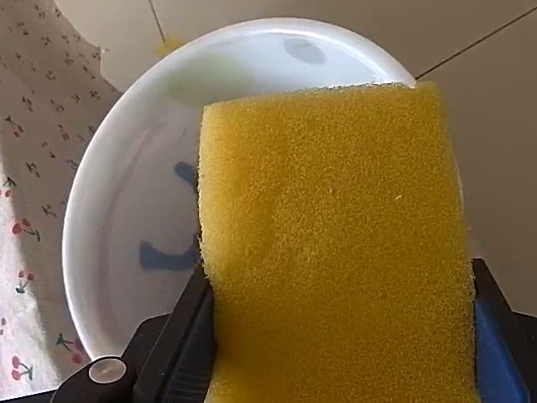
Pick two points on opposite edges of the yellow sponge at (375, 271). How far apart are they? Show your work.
Actual size: about 5.5 cm
Endpoints: (213, 288), (469, 262)
Size in pixels = sqrt((469 - 213)^2 + (288 - 262)^2) = 257 px
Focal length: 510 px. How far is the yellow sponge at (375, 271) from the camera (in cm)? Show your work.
Distance = focal length * actual size / size in pixels = 510 * 5.5 / 257 = 10.9 cm
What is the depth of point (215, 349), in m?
0.101
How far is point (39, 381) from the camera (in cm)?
18.7
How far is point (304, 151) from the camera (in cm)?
11.5
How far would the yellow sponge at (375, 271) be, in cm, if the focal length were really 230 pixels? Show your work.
Distance = focal length * actual size / size in pixels = 230 * 5.5 / 257 = 4.9 cm
